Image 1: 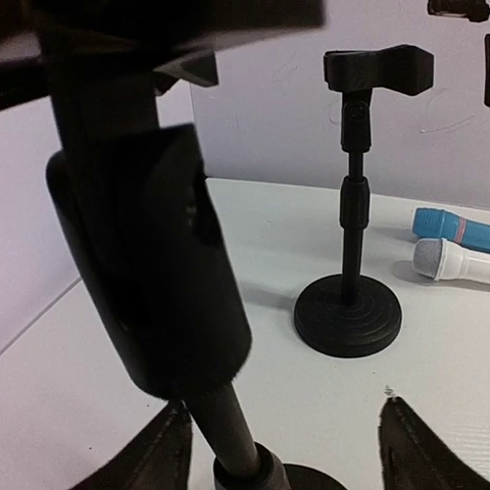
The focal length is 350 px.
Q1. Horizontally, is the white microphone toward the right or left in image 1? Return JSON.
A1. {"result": "right"}

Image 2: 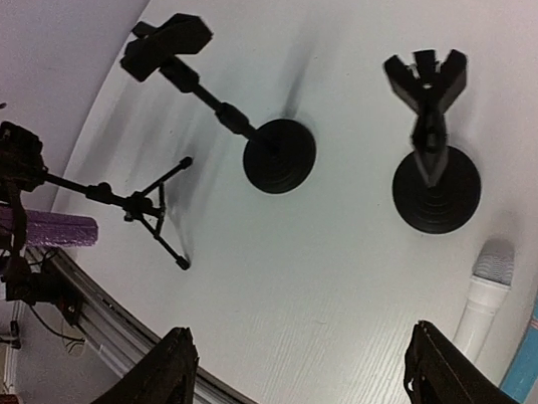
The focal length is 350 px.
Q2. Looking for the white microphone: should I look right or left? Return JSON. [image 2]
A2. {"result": "right"}

